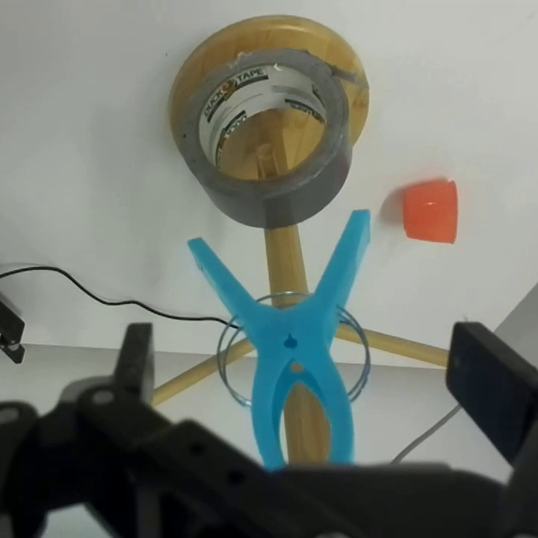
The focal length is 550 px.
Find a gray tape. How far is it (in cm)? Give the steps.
Location: (276, 79)
Edges: (232, 62), (311, 216)
Span in pixels = √((311 − 232)² + (216 − 62)²) = 173 px
Real span ≈ 11.0 cm
Distance from the camera = focal length × real span / span in pixels = 550 × 11.0 / 173 = 35.0 cm
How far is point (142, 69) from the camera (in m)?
0.438
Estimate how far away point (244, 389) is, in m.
0.757
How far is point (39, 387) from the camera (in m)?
0.733
